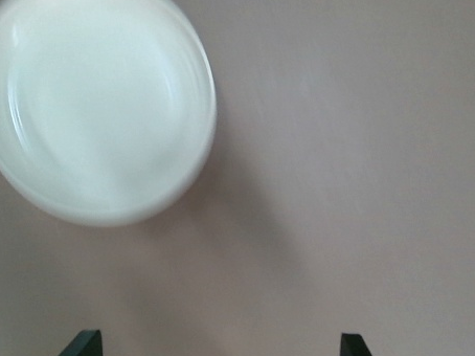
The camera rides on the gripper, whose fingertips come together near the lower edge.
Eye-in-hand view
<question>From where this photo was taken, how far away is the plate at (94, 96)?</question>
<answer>35.0 cm.</answer>
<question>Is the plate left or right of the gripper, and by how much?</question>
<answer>12.3 cm left.</answer>
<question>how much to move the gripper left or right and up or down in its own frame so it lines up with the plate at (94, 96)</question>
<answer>12.3 cm left; 12.3 cm up.</answer>
